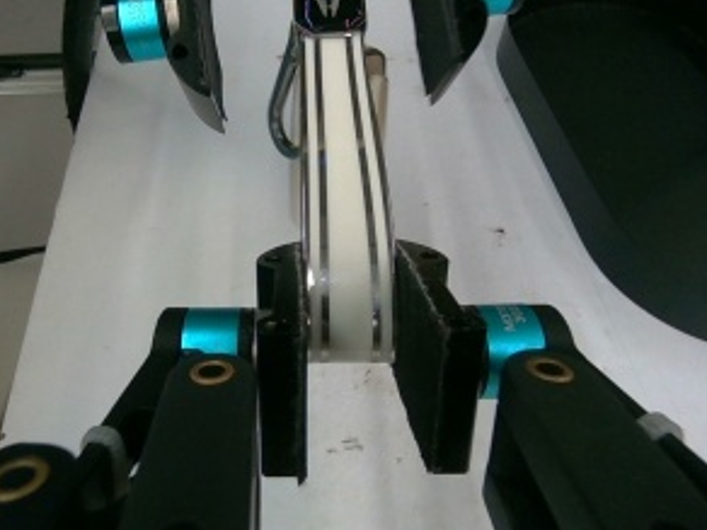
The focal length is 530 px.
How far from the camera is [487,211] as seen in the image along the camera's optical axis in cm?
31.2

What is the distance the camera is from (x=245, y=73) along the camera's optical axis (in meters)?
0.376

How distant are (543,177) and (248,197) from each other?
177mm

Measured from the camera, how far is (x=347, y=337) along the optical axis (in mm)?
91

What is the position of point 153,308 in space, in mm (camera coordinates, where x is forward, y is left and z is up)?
(265, 105, -23)

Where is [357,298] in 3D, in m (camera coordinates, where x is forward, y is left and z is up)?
(0.088, 0.000, -0.006)

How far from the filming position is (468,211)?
31.2 centimetres

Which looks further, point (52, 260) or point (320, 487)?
point (52, 260)

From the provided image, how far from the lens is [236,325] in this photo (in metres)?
0.075

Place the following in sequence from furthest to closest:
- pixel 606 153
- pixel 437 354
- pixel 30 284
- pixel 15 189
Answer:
pixel 15 189
pixel 30 284
pixel 606 153
pixel 437 354

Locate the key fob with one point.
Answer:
(337, 197)

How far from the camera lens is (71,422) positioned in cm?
22.9

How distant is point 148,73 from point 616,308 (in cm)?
33.9

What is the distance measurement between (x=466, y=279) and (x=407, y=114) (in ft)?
0.428

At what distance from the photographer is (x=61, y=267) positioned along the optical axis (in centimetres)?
27.6

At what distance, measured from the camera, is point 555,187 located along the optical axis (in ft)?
1.064

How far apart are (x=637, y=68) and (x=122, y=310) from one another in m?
0.375

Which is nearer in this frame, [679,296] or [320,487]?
[320,487]
